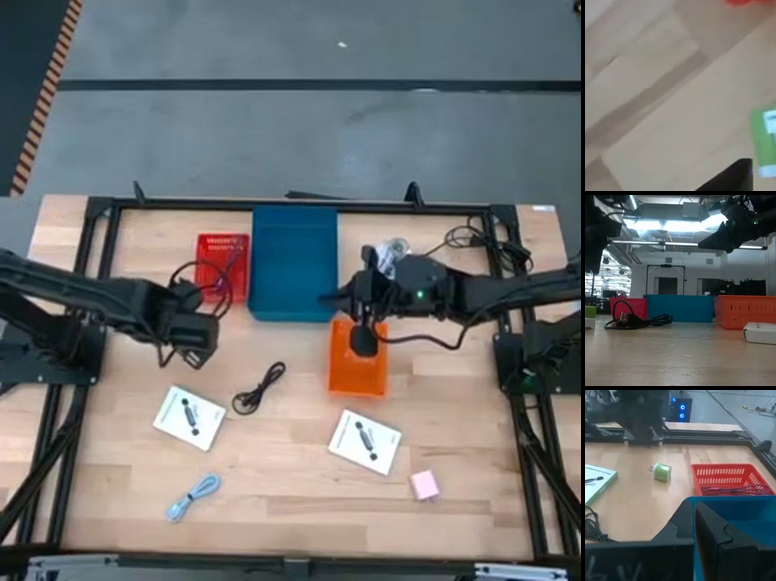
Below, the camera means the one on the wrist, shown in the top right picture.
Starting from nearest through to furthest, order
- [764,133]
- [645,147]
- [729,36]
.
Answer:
1. [764,133]
2. [729,36]
3. [645,147]

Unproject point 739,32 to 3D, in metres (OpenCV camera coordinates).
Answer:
(0.038, -0.040, 0.224)

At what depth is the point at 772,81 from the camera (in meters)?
0.214

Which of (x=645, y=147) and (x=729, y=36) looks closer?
(x=729, y=36)

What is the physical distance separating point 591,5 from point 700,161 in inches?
5.23

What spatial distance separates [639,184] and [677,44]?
99 mm

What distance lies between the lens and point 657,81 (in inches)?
9.73

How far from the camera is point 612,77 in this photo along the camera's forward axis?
26.1 cm

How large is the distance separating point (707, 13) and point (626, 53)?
0.063m

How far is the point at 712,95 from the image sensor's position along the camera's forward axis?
231mm

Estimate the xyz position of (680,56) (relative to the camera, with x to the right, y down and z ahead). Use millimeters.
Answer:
(1, -26, 241)

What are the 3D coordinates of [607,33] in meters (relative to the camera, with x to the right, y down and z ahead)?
(-0.047, -0.042, 0.264)

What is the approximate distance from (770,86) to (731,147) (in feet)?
0.154

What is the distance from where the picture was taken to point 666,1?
24.6 cm

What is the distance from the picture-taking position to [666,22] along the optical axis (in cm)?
24.5

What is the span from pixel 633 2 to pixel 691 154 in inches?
4.37

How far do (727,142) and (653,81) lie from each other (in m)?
0.065

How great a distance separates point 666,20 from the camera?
0.246 meters

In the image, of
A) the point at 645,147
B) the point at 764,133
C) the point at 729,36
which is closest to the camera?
the point at 764,133

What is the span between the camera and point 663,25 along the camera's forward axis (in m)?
0.246

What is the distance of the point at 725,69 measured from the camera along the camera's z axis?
22.7cm

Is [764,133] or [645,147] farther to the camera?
[645,147]
